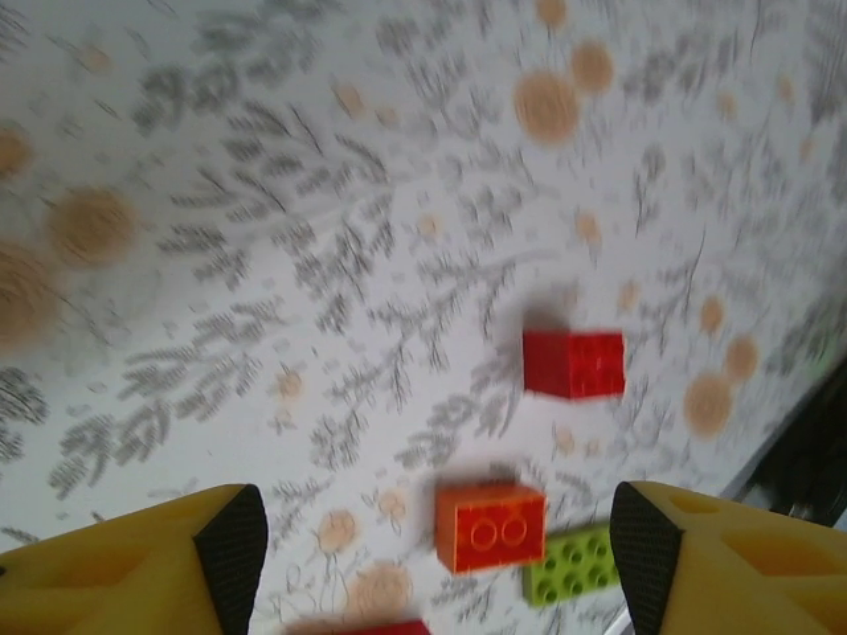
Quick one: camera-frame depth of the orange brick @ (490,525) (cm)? The depth is 23.5 centimetres.
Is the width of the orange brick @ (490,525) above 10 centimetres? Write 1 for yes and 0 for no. 0
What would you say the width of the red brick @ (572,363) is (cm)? About 3.0 centimetres, judging by the image.
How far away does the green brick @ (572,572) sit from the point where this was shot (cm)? Roughly 26.5 centimetres.
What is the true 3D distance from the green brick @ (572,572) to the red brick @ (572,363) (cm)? That's roughly 11.6 centimetres.
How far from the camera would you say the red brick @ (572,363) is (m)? Its depth is about 0.232 metres.
